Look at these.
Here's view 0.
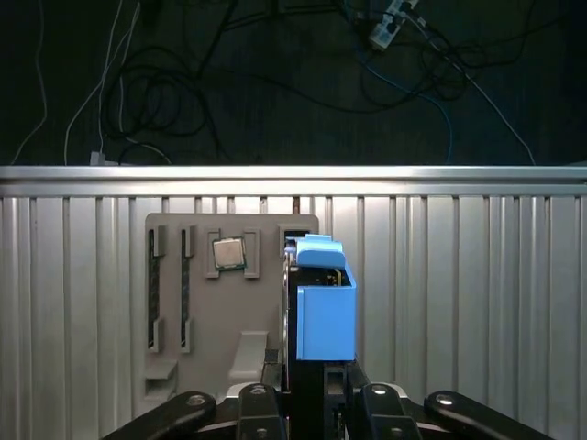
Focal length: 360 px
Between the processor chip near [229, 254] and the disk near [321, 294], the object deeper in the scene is the processor chip.
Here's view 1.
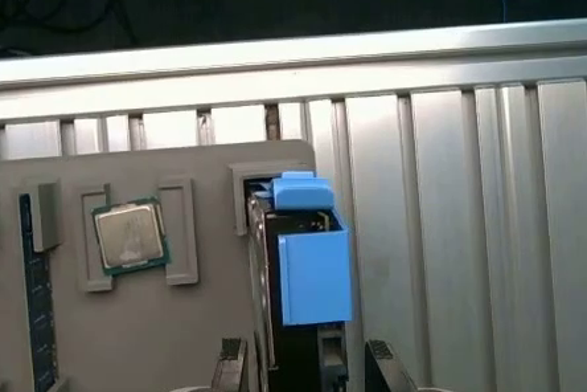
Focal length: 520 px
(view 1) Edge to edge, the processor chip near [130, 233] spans 3.7 centimetres.
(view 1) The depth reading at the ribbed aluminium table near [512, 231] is 31.7 centimetres.
